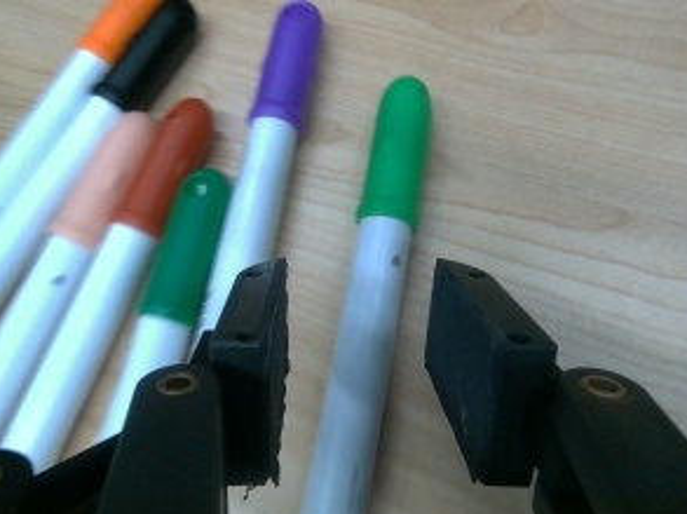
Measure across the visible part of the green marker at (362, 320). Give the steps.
True size ≈ 1.5 cm
Edges: (340, 317), (396, 326)
Size in pixels = √((396 − 340)² + (326 − 317)²) = 57 px
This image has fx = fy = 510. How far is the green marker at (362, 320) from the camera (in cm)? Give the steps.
Depth = focal length × true size ÷ size in pixels = 510 × 1.5 ÷ 57 = 13.4 cm
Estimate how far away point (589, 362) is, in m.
0.129
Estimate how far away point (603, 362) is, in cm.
12.9
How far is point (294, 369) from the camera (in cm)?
14.1
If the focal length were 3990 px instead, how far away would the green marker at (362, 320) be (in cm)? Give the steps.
Depth = focal length × true size ÷ size in pixels = 3990 × 1.5 ÷ 57 = 105.0 cm
